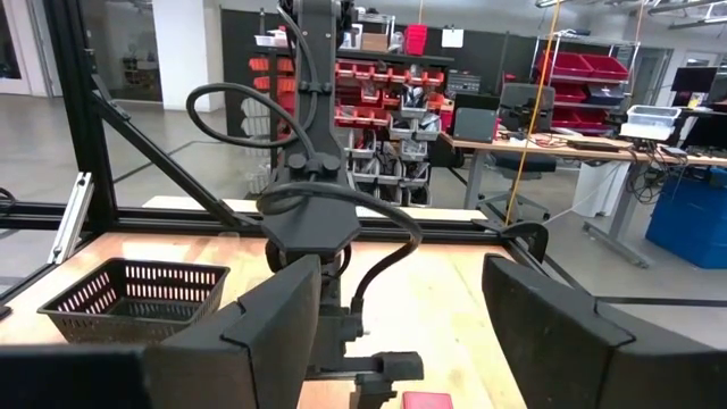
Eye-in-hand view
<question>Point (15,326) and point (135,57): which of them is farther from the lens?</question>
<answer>Point (135,57).</answer>
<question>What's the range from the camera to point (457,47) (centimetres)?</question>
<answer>About 432 cm.</answer>
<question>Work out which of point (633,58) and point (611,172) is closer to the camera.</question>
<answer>Point (611,172).</answer>
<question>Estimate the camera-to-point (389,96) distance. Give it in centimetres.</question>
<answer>About 217 cm.</answer>
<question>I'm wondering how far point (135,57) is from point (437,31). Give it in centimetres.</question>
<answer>About 386 cm.</answer>
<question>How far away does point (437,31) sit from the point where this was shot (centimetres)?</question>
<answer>About 430 cm.</answer>
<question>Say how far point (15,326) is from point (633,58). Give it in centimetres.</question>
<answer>About 554 cm.</answer>
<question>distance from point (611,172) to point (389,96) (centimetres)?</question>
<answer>About 205 cm.</answer>
